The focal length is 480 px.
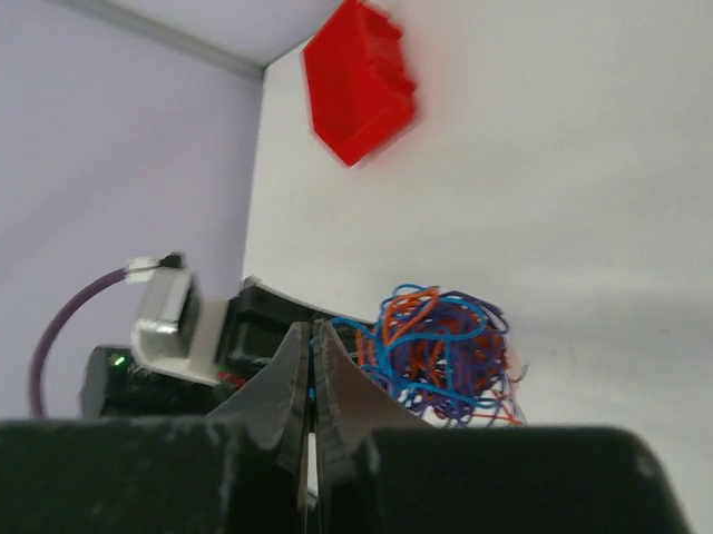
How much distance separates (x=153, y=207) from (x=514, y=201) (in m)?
0.637

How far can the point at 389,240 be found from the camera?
1.965 feet

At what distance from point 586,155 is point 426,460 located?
457 millimetres

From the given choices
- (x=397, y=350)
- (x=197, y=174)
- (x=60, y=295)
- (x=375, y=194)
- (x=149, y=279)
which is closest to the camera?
(x=149, y=279)

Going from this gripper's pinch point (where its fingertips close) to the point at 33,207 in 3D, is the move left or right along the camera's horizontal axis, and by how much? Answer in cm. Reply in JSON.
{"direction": "left", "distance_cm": 50.6}

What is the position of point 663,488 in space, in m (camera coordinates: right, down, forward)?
(0.019, 0.014, 0.032)

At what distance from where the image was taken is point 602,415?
394 mm

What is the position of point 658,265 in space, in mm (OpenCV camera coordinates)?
(225, -1, 379)

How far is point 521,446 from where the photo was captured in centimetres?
3.2

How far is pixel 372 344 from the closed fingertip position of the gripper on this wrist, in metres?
0.155

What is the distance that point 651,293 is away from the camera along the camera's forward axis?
380mm

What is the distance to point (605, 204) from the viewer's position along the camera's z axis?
41.5cm

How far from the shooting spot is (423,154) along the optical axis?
0.573m

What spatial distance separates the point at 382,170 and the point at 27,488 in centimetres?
61.1

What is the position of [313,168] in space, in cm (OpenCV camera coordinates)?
(-7.1, -15.4, 74.0)

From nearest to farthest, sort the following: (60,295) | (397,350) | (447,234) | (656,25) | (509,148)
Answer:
(397,350) → (656,25) → (509,148) → (447,234) → (60,295)

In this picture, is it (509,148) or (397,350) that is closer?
(397,350)

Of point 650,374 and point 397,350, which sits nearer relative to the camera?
point 397,350

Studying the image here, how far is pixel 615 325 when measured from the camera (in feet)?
1.298

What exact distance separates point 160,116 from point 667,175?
0.779 m

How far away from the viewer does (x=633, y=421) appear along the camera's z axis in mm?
378

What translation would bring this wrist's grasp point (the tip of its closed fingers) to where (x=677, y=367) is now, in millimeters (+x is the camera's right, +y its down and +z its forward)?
(244, 55, 213)

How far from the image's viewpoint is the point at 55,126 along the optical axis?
2.421 feet

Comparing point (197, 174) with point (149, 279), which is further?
point (197, 174)

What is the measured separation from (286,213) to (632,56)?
0.512m

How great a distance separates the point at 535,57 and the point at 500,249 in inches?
7.48

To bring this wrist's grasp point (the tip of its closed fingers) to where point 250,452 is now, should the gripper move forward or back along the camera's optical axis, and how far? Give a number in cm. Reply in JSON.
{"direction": "back", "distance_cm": 11.2}
